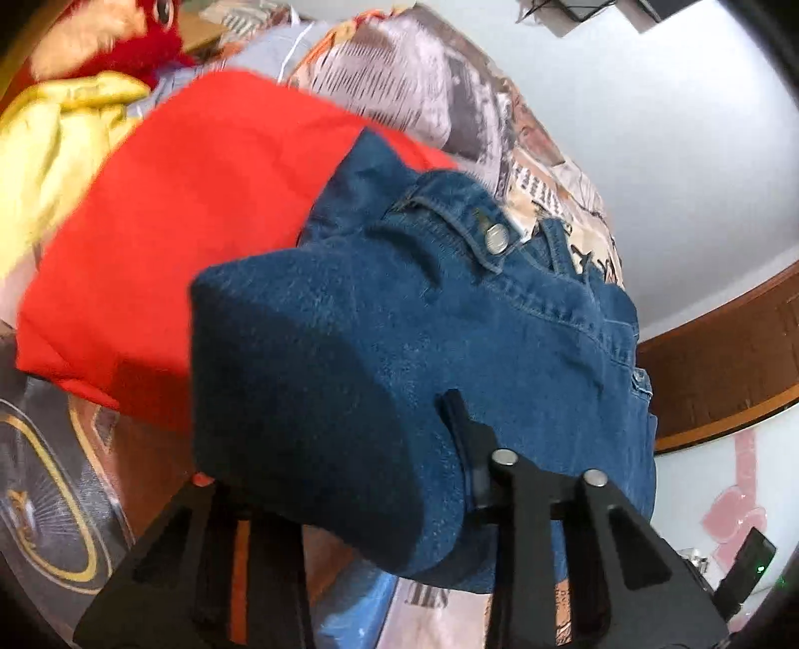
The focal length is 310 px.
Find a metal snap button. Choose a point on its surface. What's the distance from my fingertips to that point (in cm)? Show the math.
Where the fingertips would meet: pixel (399, 402), depth ≈ 13.1 cm
Metal snap button: pixel (496, 238), depth ≈ 15.3 cm
Ahead = object depth - fingertip depth = 15.3 - 13.1 = 2.2 cm
Right of the fingertips ≈ 5.1 cm
Down from the fingertips ≈ -7.9 cm
Straight-line distance = sqrt(ahead^2 + right^2 + down^2) = sqrt(2.2^2 + 5.1^2 + (-7.9)^2) = 9.7 cm
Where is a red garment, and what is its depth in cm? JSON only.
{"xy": [199, 219], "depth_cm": 10.7}
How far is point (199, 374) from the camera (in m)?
0.068
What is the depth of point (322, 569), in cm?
10.7
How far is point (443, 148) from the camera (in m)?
0.307
